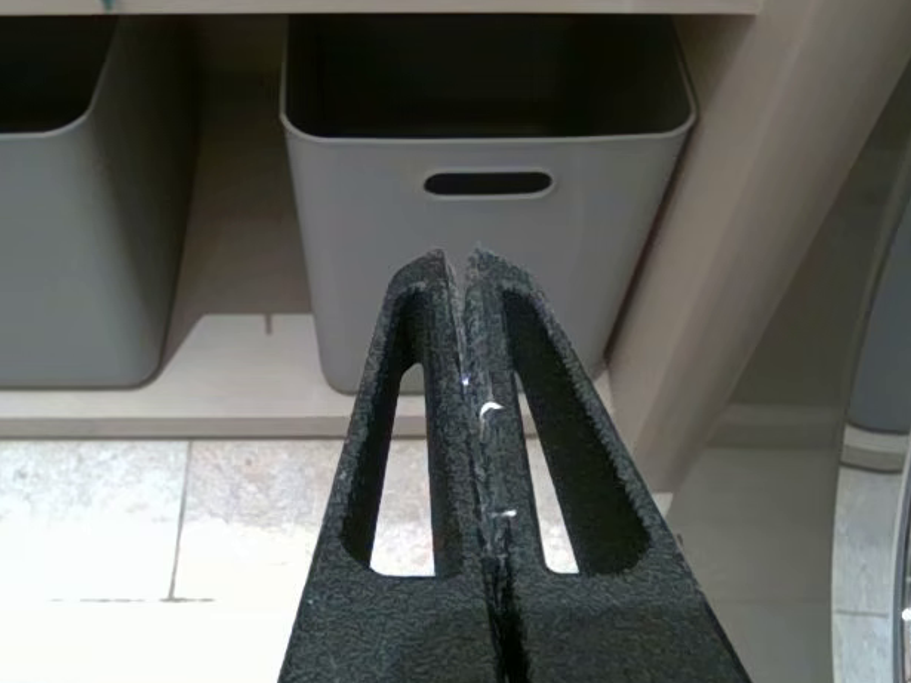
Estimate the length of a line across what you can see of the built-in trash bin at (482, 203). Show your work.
Physical span ≈ 23.4 cm
Endpoints: (297, 203), (658, 203)
Span in pixels = 658 - 297 = 361 px
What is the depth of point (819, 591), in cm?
42.5
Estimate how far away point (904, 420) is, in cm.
36.1
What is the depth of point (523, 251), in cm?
66.7
